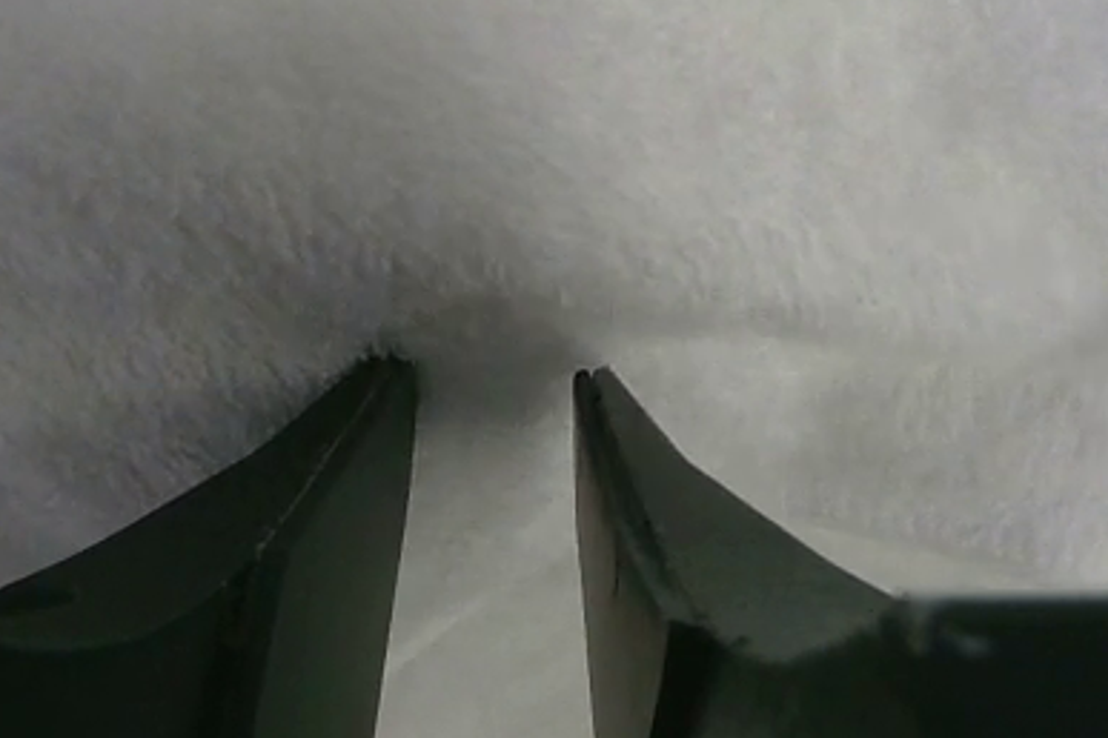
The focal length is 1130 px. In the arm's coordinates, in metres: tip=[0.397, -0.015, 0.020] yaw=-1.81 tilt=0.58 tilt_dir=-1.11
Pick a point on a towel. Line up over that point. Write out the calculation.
Towel: pixel (837, 1)
Where the gripper would land: (462, 356)
Gap right in the image ≈ 0.060 m
Gap up in the image ≈ 0.041 m
Image right, in the arm's axes = (cos(yaw), sin(yaw)) = (cos(-1.81), sin(-1.81)) = (-0.237, -0.972)
Image up, in the arm's axes = (-sin(yaw), cos(yaw)) = (0.972, -0.237)
Move = gap right × image right + gap up × image up = 0.060 × (-0.237, -0.972) + 0.041 × (0.972, -0.237) = (0.026, -0.068) m
New position = tip + move = (0.397, -0.015) + (0.026, -0.068) = (0.423, -0.083) m
Distance to move = √(0.026² + (-0.068)²) = 0.073 m
Lined up to begin with (within 0.02 m)? 0.073 ≥ 0.02, so no
